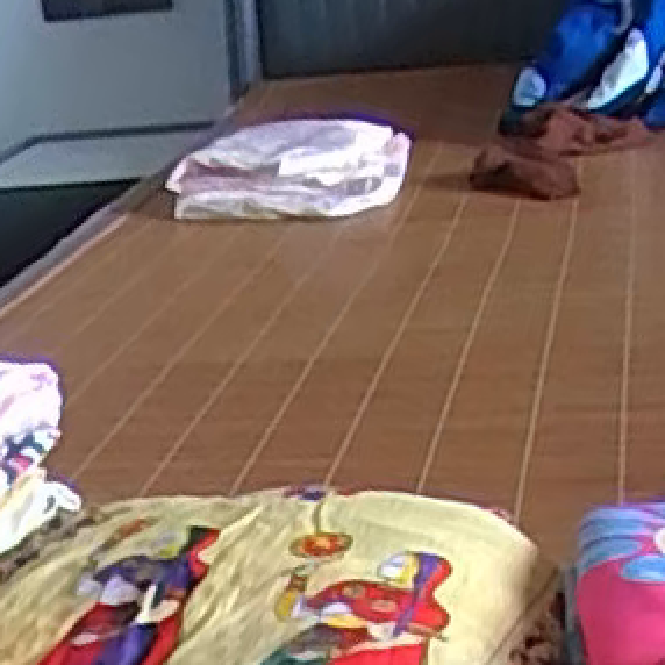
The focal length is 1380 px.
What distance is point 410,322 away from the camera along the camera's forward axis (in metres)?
1.189

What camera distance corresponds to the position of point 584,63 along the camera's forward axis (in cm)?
186.9

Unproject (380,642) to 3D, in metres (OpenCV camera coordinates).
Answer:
(0.018, 0.117, 0.512)

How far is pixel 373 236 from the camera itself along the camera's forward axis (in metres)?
1.531

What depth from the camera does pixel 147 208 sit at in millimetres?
1717

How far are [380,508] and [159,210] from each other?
1.158 meters

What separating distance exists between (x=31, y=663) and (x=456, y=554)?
0.178 m

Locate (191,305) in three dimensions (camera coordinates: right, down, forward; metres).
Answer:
(-0.138, -0.025, 1.369)

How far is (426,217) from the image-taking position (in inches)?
61.02

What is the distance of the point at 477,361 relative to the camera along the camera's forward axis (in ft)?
3.549

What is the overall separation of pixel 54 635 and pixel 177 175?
120.4 centimetres

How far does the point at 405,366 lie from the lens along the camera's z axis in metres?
1.111

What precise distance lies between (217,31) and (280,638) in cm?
251.4

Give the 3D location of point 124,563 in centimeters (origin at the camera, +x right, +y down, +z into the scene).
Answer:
(-8.8, 9.8, 57.8)

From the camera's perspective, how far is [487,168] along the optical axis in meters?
1.676

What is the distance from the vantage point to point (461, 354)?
43.84 inches

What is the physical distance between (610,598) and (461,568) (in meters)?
0.063

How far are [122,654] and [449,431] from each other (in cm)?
47.0
